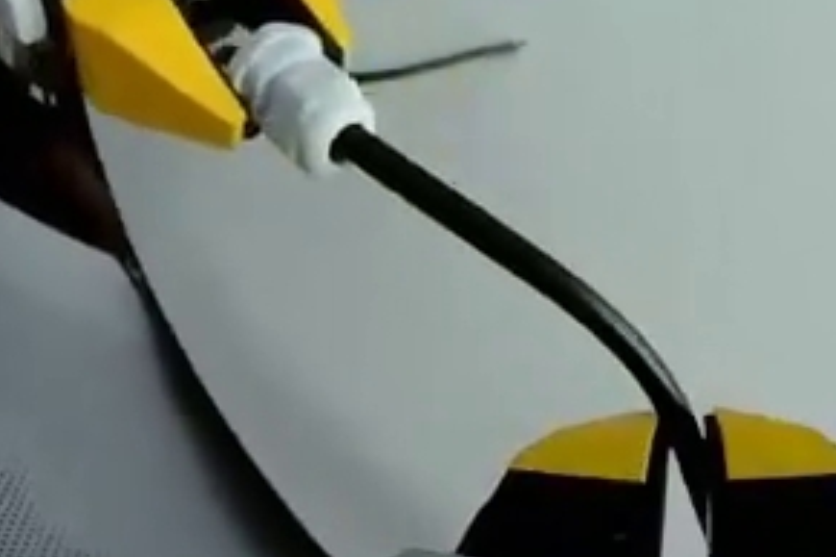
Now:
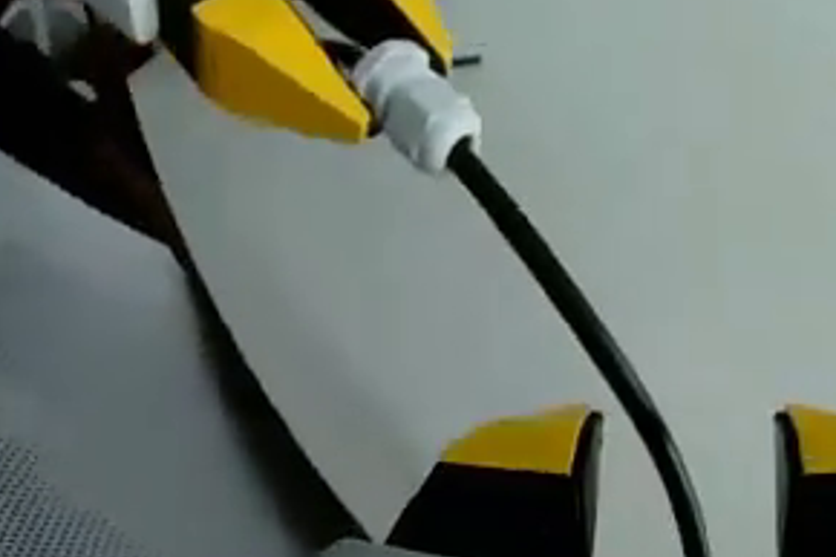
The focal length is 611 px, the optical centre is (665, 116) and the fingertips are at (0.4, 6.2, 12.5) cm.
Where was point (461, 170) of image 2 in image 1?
[367, 163]
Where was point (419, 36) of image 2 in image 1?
[311, 18]
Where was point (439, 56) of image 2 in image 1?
[334, 40]
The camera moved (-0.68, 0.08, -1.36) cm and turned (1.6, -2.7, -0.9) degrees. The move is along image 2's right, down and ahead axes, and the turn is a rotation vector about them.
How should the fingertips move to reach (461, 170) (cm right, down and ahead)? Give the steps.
In image 1: (367, 163)
Lens distortion: too large to triangulate
Estimated depth ≈ 12.1 cm
Right of the camera ≈ -4.2 cm
Down from the camera ≈ 1.1 cm
From the fingertips = (right, down, depth) − fingertips = (-4.2, 1.1, 12.1) − (0.4, 6.2, 12.5) = (-4.6, -5.1, -0.4) cm
If I closed now, would that point be between the fingertips? no
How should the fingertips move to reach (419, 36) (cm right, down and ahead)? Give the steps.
In image 1: (311, 18)
Lens distortion: too large to triangulate
Estimated depth ≈ 14.0 cm
Right of the camera ≈ -6.0 cm
Down from the camera ≈ -2.0 cm
From the fingertips = (right, down, depth) − fingertips = (-6.0, -2.0, 14.0) − (0.4, 6.2, 12.5) = (-6.4, -8.2, 1.5) cm
If I closed now, would that point be between the fingertips? no
